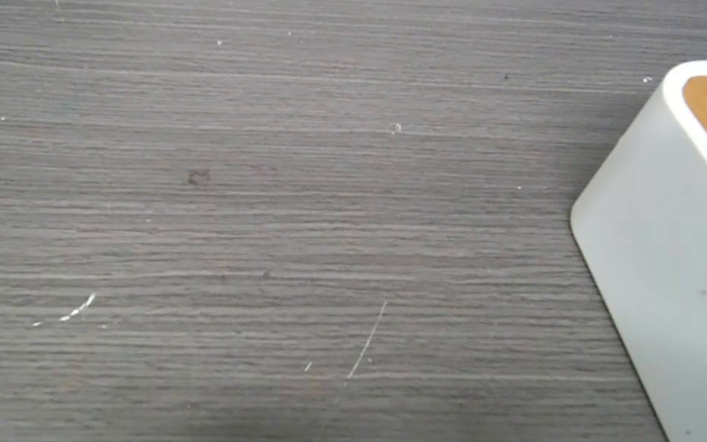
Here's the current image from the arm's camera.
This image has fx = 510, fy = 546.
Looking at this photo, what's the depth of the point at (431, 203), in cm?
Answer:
Close to 20cm.
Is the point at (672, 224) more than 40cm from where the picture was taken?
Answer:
No
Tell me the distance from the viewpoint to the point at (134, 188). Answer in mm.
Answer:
Estimated at 186mm.
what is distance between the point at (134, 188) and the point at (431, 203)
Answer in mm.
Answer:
They're about 113mm apart.
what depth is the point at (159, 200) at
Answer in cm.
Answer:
Somewhere near 18cm.
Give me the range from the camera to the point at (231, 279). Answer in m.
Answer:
0.17m from the camera.
